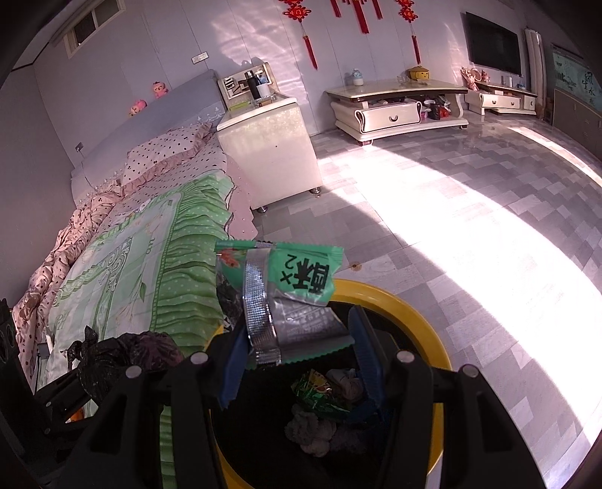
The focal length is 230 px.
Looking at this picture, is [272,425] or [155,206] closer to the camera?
[272,425]

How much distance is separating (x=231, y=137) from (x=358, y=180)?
809 mm

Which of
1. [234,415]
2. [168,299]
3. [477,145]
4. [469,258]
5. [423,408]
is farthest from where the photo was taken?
[477,145]

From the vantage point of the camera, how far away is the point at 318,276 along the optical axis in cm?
11.6

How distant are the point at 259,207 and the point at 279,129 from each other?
19.84 inches

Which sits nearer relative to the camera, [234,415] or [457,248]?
[234,415]

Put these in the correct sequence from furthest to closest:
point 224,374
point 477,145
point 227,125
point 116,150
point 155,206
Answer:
point 116,150, point 477,145, point 227,125, point 155,206, point 224,374

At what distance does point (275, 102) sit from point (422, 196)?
3.118 feet

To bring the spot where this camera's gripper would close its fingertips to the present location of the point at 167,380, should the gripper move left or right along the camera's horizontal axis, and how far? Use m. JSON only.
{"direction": "left", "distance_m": 0.051}

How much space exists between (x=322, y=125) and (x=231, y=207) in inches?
74.00

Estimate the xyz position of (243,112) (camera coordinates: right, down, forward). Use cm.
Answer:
(-33.1, -83.0, 111.5)

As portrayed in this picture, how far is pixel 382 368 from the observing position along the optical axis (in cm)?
7.2

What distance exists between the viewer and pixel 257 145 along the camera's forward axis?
1115 millimetres

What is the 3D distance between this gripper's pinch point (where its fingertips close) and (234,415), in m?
0.225

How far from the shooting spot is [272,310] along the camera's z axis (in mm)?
103

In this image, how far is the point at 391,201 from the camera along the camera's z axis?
1.171 meters

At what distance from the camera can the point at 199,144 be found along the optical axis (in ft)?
4.525

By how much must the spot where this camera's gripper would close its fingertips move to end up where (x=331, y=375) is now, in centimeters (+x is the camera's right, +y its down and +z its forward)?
(5.6, 18.8, 26.4)

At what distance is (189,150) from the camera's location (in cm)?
132.1

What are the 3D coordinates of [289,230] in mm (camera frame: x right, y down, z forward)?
(-58, -142, 1238)

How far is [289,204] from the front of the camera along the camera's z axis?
1401 mm

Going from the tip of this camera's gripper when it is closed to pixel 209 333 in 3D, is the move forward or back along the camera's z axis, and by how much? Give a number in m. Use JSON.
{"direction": "forward", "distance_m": 0.226}

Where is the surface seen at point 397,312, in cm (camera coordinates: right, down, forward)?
(9.9, 5.7, 21.6)

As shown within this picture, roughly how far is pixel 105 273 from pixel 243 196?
0.656 metres

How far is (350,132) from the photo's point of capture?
1.827m

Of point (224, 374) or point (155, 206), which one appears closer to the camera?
point (224, 374)

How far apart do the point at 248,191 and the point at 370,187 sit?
724mm
